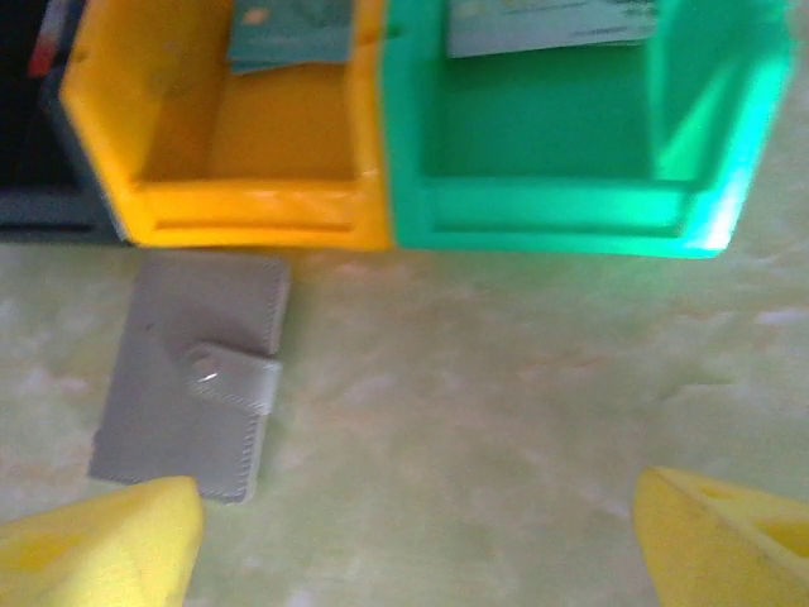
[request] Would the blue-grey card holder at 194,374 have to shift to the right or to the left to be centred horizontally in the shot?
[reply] right
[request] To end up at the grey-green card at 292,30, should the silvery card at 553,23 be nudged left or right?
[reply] left
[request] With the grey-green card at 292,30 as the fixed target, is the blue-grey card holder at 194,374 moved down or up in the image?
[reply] up
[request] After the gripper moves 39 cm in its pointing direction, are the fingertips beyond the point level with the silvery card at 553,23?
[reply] yes
